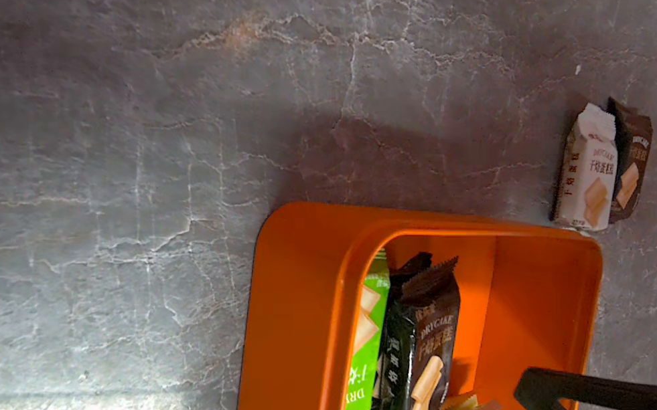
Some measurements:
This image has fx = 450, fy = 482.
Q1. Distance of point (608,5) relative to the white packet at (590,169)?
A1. approx. 114 millimetres

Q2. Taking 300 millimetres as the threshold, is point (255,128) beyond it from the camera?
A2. no

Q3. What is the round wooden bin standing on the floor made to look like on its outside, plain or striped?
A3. It's not round or wooden; it's a plain, boxy orange bin

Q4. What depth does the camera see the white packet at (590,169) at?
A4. approx. 365 millimetres

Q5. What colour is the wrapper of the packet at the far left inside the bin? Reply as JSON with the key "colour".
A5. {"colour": "green"}

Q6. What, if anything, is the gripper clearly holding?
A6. Nothing that can be seen

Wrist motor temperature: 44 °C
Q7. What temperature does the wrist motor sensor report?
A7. 44 °C

